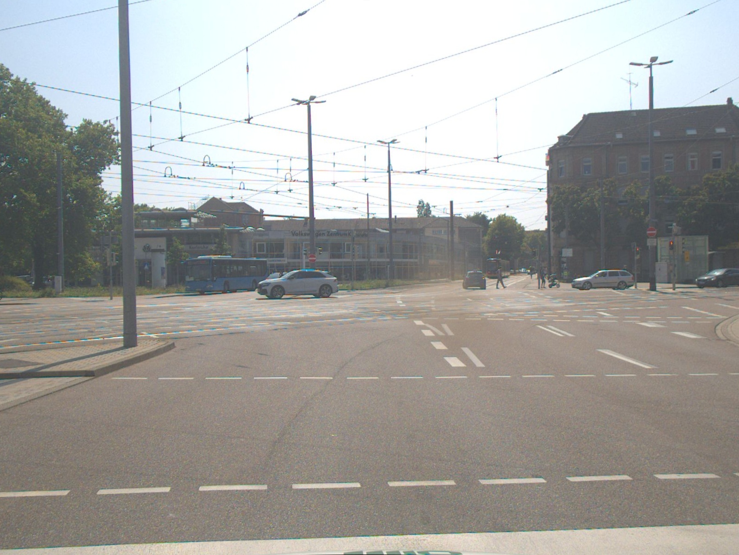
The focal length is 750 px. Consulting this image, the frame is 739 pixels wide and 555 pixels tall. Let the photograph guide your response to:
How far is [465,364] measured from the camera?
42.6 feet

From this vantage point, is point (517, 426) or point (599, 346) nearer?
point (517, 426)

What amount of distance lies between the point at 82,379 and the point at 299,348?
5.61 metres

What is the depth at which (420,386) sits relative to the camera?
34.3 feet

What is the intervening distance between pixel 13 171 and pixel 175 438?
6437cm

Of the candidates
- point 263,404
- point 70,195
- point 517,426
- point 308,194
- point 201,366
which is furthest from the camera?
point 70,195

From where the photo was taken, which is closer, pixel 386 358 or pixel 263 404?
pixel 263 404

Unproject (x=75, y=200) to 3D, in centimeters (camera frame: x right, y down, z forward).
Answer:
(-2819, -699, 7125)

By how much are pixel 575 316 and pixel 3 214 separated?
175 ft

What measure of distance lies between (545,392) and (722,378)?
11.3ft

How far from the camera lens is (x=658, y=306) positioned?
2994 centimetres

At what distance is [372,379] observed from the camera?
11.3 metres

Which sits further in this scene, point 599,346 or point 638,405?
point 599,346

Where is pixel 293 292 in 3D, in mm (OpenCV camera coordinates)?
(-4614, 900, 45085)

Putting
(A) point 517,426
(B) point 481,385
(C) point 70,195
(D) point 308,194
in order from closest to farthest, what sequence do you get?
(A) point 517,426, (B) point 481,385, (D) point 308,194, (C) point 70,195

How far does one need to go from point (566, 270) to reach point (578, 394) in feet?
223

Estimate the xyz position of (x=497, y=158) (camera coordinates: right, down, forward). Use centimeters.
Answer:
(501, -443, 2926)

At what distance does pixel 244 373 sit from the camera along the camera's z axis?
38.5ft

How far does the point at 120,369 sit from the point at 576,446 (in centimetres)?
775

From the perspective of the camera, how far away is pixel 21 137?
62897 millimetres

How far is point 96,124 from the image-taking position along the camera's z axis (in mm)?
79300

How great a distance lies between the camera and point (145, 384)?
10474 mm

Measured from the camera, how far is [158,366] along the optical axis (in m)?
12.5
